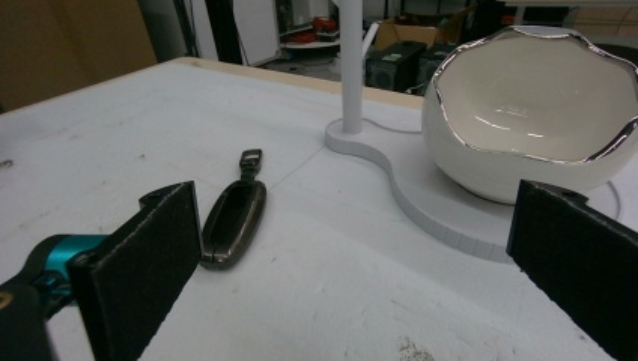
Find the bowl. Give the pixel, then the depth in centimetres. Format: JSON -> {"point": [527, 106], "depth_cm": 26.8}
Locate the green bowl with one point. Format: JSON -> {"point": null}
